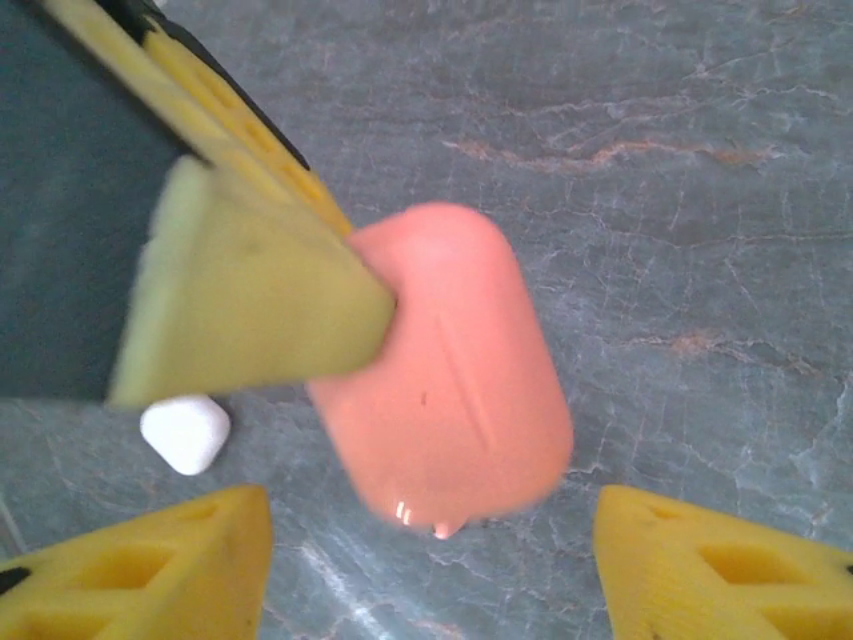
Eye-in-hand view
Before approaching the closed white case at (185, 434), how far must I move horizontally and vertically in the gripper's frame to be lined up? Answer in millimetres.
left 148 millimetres, down 127 millimetres
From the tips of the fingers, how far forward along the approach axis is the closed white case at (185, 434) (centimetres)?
approximately 18.0 centimetres
